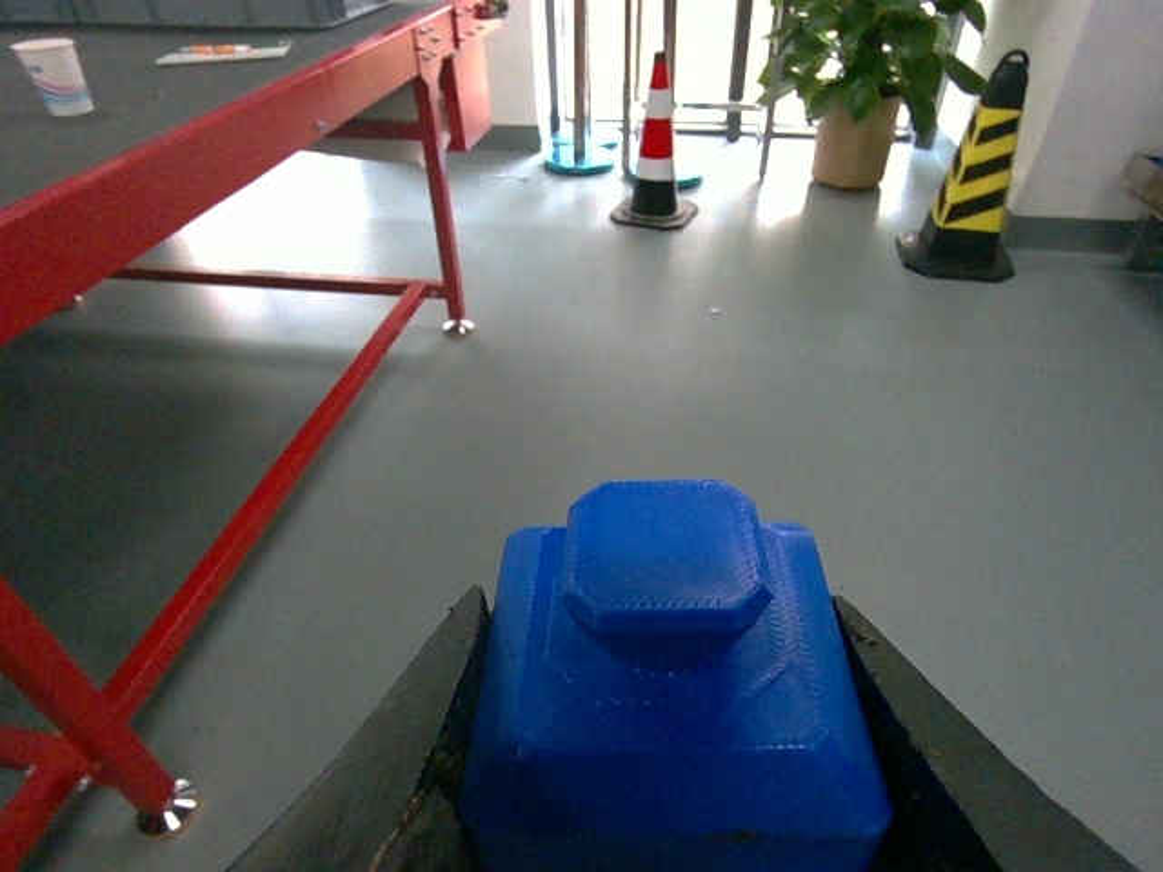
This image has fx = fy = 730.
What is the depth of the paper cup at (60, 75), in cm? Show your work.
Real span ≈ 6.2 cm
Opposite edges: (34, 84), (80, 69)
Span in the image = sqrt((80 - 34)^2 + (84 - 69)^2) = 48 px
Distance from the camera = focal length * real span / span in the image = 730 * 6.2 / 48 = 94.3 cm
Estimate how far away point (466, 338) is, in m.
2.089
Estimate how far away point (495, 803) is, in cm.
7.0
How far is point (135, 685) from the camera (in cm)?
104.4
